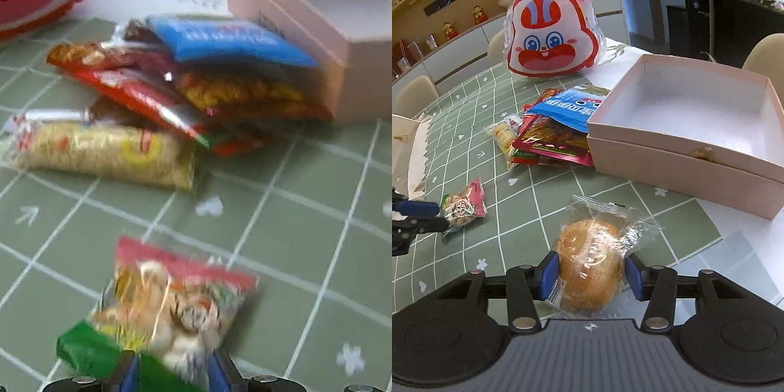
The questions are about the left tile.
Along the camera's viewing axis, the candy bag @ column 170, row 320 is 0.175 m out.
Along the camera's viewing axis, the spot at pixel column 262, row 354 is 0.184 m out.
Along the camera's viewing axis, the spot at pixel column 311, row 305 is 0.199 m out.
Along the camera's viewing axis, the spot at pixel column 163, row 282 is 0.188 m out.
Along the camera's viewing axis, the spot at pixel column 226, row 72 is 0.268 m out.
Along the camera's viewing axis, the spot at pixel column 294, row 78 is 0.290 m out.
